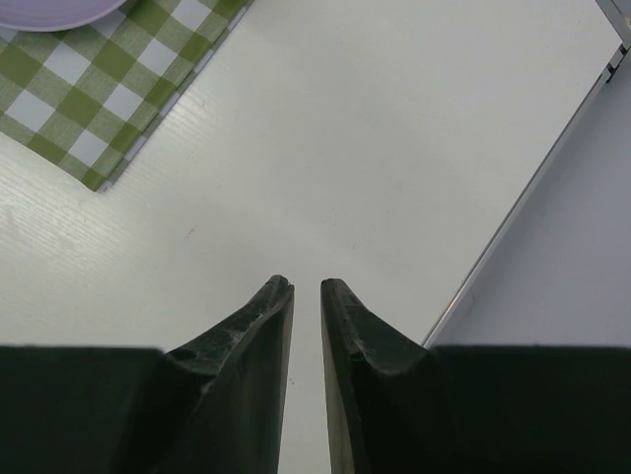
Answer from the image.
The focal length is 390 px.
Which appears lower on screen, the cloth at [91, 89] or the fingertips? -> the fingertips
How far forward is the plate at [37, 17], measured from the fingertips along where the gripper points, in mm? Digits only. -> 225
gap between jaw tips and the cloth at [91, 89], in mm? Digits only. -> 280
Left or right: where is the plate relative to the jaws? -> left
